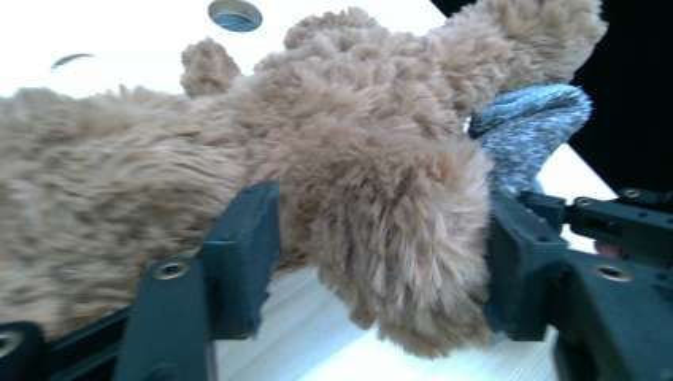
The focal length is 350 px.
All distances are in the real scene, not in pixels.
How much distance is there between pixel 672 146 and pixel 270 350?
0.671m

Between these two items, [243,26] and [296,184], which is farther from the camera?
[243,26]

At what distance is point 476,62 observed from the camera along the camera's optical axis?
0.522ft

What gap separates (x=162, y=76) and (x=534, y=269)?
0.281 m

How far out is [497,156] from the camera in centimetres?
17.8

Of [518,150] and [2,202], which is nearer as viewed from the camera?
[2,202]

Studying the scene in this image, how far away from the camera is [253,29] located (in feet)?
1.060

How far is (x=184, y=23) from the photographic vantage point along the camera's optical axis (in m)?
0.299

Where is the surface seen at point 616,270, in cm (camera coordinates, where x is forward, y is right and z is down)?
(6.6, 5.4, 1.5)

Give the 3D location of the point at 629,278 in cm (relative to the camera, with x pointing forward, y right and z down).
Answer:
(6.3, 5.4, 1.6)

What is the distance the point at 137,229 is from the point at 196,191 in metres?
0.020

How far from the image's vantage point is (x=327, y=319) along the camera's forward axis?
21.0 cm

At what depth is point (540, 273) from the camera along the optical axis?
0.072 metres

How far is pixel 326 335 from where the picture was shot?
0.206 m

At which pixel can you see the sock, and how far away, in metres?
(529, 129), 0.177 metres

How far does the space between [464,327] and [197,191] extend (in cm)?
8.6

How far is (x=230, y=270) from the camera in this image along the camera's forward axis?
73 millimetres

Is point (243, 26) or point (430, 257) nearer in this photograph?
point (430, 257)
